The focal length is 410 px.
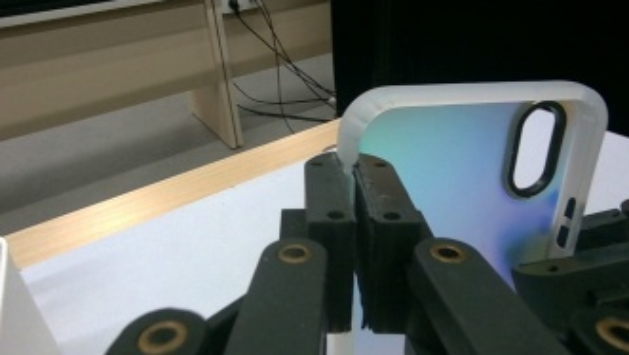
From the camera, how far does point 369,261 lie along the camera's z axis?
7.9cm

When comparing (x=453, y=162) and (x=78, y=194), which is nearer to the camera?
(x=453, y=162)

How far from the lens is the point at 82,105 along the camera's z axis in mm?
1466

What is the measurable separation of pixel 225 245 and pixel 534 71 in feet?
3.326

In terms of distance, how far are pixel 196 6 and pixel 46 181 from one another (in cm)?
100.0

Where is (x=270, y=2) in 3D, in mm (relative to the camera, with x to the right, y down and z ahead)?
(-176, -705, 1627)

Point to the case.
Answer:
[460, 168]

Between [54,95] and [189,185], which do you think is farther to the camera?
[54,95]

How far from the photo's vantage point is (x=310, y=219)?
0.260 ft

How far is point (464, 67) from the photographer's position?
1.255m

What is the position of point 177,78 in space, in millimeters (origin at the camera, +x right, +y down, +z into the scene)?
(-537, -389, 1596)

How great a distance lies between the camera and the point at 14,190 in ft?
5.577

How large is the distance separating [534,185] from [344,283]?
10.2 centimetres

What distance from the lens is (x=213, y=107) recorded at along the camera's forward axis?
1883 millimetres

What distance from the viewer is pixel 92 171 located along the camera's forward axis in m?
1.791

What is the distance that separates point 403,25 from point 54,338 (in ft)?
4.454

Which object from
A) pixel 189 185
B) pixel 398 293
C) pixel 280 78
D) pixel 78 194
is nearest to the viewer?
pixel 398 293

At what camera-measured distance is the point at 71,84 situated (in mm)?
1417
